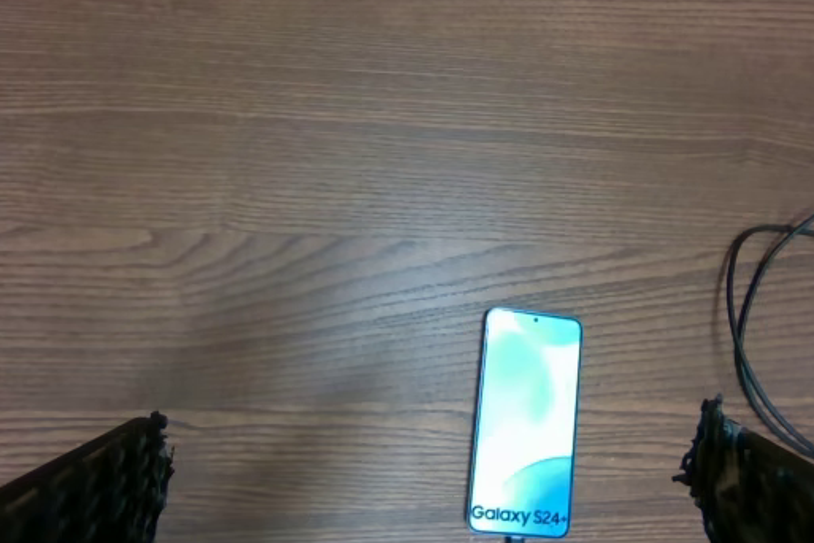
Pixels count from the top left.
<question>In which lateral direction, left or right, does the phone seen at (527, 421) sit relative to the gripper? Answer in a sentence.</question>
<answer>Measured against the claw, the phone seen at (527, 421) lies right.</answer>
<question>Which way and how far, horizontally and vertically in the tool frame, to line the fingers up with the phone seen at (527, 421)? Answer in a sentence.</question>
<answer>In the end effector's frame, pointing the fingers straight at the phone seen at (527, 421) calls for a shift of 83 mm to the right and 194 mm down.</answer>
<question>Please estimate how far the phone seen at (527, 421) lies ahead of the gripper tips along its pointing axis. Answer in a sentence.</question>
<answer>The axial distance from the jaws to the phone seen at (527, 421) is 216 mm.</answer>
